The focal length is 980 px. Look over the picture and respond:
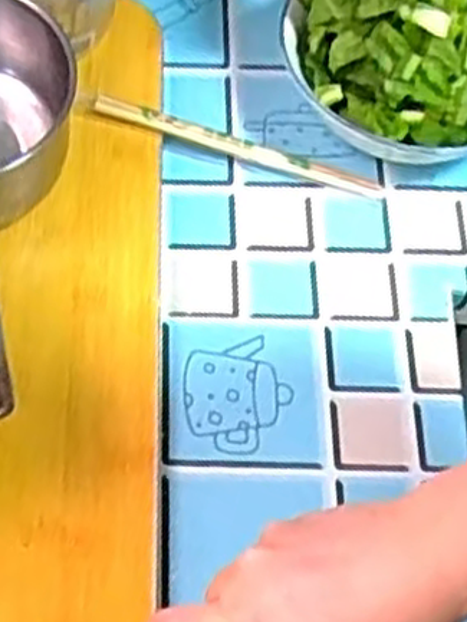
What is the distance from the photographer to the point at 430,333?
629 mm

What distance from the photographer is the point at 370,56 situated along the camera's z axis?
629 millimetres

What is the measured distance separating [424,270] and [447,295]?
0.072 ft

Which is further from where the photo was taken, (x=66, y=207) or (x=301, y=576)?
(x=66, y=207)

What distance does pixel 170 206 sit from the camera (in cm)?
65.3

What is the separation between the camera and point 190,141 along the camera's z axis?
0.671m

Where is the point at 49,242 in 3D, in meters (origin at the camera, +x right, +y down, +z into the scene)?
(-0.118, -0.044, 0.625)

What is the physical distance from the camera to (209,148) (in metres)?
0.672

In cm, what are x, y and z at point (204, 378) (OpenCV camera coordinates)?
(-1.7, 4.1, 59.4)

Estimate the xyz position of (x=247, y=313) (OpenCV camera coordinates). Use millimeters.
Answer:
(9, 2, 619)

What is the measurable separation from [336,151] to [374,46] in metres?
0.084

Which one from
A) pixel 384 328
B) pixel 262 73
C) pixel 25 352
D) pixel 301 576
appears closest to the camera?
pixel 301 576

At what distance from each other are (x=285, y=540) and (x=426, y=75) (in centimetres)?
34.4

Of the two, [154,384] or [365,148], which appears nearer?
[154,384]

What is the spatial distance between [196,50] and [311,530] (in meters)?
0.441

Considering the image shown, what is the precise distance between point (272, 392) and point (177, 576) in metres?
0.126

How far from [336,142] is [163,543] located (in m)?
0.308

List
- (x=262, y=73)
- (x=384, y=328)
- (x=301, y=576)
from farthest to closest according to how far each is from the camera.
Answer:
(x=262, y=73) → (x=384, y=328) → (x=301, y=576)

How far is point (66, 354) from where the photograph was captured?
1.889 ft

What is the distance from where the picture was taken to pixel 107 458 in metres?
0.547

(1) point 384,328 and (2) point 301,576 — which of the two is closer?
(2) point 301,576

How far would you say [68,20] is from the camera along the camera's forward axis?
0.648m

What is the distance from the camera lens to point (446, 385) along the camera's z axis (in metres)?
0.610
